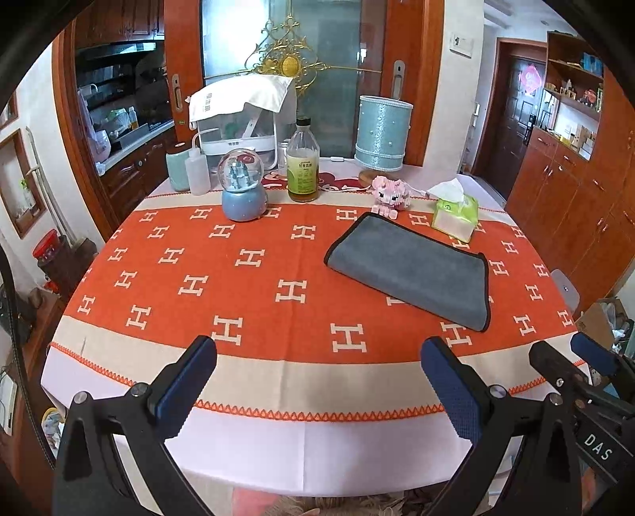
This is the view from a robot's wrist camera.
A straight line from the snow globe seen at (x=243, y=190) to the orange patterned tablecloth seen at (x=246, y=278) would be 186 mm long.
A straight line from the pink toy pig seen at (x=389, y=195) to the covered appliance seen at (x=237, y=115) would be 480 mm long.
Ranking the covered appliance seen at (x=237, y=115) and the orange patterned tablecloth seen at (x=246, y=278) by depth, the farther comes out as the covered appliance.
